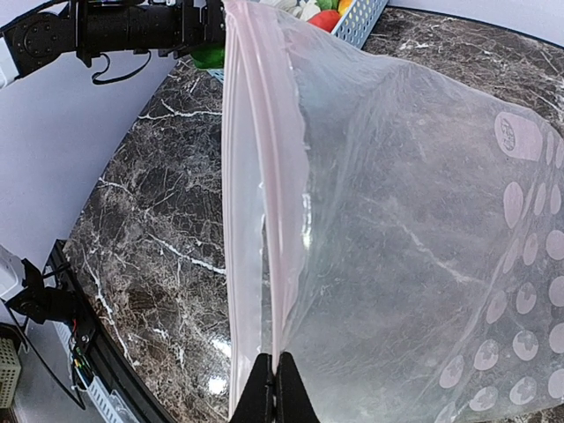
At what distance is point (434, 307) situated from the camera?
0.247 metres

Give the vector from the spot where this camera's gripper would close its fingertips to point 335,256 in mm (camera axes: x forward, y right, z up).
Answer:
(212, 63, 7)

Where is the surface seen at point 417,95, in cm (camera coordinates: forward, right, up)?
(31.6, 17.2, 14.0)

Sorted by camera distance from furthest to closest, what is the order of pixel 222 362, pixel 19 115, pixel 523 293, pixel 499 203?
pixel 19 115 > pixel 222 362 > pixel 499 203 > pixel 523 293

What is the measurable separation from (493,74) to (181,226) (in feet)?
1.573

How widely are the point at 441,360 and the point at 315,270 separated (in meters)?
0.158

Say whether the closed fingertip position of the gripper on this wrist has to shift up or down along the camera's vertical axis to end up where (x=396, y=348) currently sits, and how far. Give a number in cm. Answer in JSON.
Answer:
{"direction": "down", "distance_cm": 7.7}

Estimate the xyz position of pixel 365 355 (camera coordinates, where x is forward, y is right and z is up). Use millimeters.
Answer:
(259, 88, -138)

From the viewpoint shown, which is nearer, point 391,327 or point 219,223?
point 391,327

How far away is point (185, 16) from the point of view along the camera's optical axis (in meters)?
0.273

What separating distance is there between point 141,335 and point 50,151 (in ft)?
1.445

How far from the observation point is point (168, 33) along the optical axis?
0.947ft

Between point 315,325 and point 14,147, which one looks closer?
point 315,325

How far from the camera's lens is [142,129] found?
22.50 inches

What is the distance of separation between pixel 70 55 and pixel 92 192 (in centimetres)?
30.1

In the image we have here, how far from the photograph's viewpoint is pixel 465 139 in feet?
0.922

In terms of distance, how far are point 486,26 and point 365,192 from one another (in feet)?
1.115

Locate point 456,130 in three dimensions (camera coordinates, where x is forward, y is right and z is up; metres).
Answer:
(0.288, 0.206, 0.091)

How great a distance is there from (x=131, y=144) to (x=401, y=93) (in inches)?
20.18

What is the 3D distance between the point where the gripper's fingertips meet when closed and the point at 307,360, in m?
0.213

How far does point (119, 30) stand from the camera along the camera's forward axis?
253mm

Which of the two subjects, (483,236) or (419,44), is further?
(419,44)

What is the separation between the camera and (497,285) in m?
0.225

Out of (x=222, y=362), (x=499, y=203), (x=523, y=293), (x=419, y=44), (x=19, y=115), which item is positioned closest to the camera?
(x=523, y=293)

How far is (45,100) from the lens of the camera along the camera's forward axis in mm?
462

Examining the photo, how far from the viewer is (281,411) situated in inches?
2.43

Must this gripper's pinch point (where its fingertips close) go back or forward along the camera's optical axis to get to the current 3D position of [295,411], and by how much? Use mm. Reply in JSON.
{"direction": "back", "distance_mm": 33}
